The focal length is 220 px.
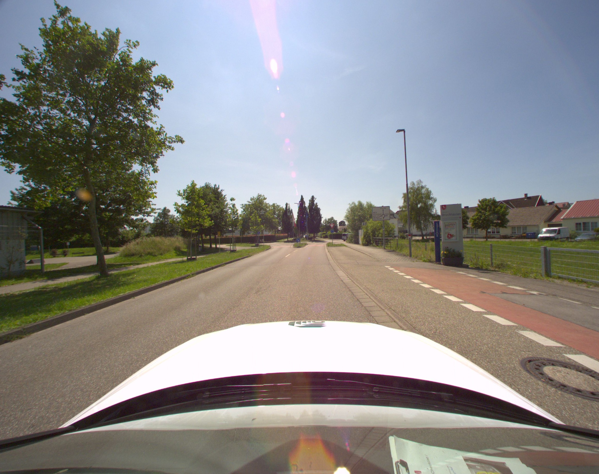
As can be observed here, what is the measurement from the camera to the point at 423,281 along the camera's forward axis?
7573 millimetres

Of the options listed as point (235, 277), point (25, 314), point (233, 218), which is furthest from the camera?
point (233, 218)

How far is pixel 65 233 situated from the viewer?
673 inches

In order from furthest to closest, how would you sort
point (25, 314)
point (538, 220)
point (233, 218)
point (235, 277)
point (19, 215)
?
point (538, 220) > point (233, 218) > point (19, 215) > point (235, 277) > point (25, 314)

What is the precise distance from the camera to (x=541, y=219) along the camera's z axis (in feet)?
146

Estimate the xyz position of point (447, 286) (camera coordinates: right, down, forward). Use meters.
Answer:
(4.38, 1.52, 6.82)

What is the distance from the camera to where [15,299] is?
24.9 ft

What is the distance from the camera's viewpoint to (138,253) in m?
27.0

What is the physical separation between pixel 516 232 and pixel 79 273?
227 ft

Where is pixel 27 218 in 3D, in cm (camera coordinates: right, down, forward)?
(-1818, -110, 1474)

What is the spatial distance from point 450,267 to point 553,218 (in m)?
53.7

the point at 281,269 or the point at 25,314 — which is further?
the point at 281,269

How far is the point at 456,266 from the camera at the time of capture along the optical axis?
11.5 metres

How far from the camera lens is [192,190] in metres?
20.4

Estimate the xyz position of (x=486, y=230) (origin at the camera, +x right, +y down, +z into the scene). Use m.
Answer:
(43.28, -1.12, 53.07)

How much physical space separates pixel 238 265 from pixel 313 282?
22.5ft

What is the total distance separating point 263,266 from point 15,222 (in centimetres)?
1640

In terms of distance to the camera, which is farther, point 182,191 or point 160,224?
point 160,224

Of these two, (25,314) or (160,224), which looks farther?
(160,224)

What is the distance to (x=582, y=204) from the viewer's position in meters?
41.4

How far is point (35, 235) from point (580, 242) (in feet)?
196

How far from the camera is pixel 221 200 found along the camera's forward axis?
139 feet

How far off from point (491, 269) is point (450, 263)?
164 centimetres
